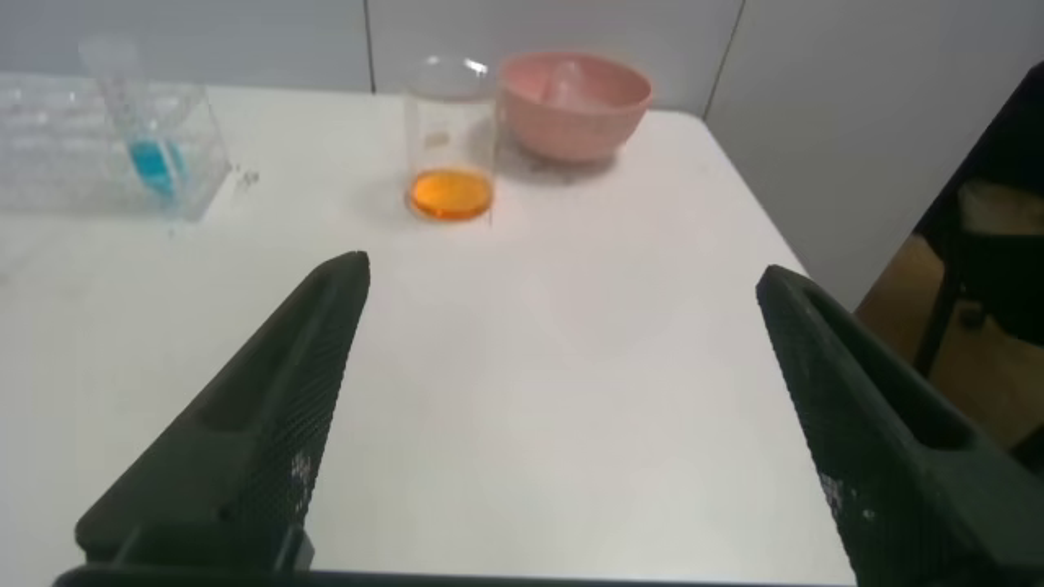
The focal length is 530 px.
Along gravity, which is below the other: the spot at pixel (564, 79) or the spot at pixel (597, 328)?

The spot at pixel (597, 328)

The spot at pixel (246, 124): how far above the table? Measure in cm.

About 0.0 centimetres

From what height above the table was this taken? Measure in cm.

About 25.8 centimetres

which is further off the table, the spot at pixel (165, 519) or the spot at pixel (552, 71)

The spot at pixel (165, 519)

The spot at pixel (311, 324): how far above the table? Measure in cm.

About 18.7 centimetres

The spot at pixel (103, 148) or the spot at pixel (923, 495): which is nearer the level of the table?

The spot at pixel (103, 148)

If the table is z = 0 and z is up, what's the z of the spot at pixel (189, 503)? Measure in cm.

About 19.2 centimetres

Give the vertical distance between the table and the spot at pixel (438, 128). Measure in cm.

About 8.2 centimetres

